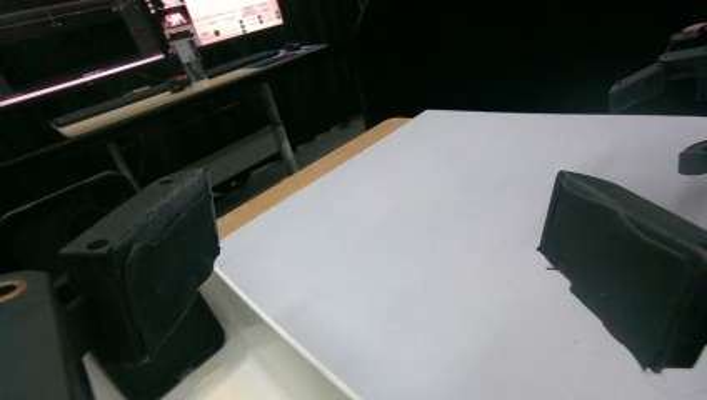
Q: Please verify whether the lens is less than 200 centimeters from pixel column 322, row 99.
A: no
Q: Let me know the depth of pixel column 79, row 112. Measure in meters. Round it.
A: roughly 1.26 meters
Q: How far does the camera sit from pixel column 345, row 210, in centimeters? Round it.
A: roughly 46 centimeters
